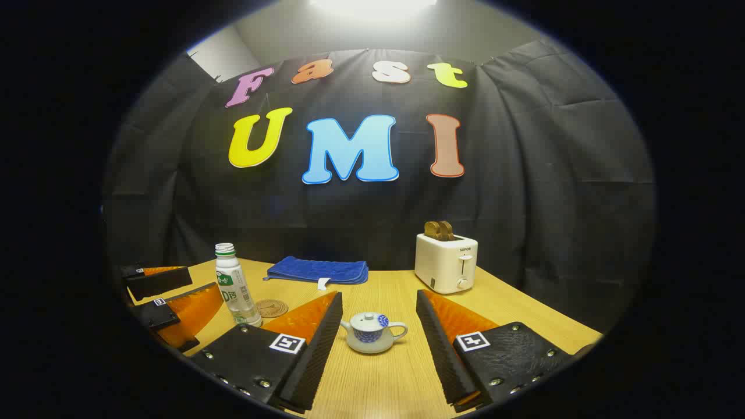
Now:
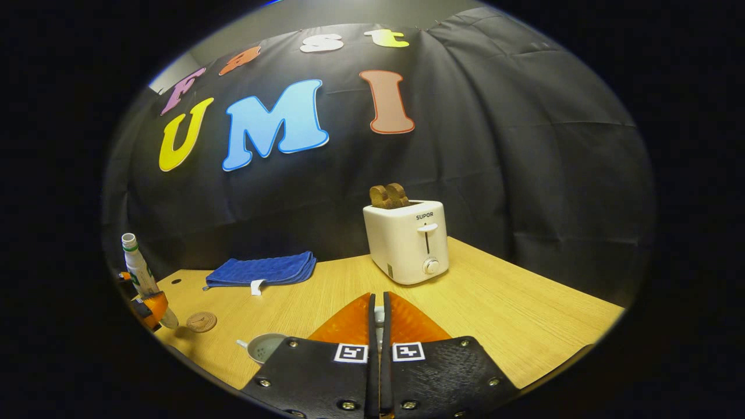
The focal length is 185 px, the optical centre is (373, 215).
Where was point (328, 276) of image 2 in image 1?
[381, 282]
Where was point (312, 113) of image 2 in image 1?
[387, 150]
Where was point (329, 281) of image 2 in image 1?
[382, 286]
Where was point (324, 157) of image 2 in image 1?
[391, 189]
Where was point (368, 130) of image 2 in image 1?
[428, 171]
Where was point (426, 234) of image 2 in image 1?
[463, 261]
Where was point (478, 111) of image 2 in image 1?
[517, 164]
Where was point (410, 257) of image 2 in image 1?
[449, 275]
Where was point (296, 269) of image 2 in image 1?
[356, 273]
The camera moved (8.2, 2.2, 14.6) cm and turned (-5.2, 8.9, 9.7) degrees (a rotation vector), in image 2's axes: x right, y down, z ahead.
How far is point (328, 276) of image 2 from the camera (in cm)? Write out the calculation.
Same point in image 1: (381, 282)
Lens distortion: too large to triangulate
Estimated depth ~ 41.4 cm
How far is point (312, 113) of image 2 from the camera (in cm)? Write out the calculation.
Same point in image 1: (387, 150)
Lens distortion: too large to triangulate
Estimated depth ~ 45.3 cm
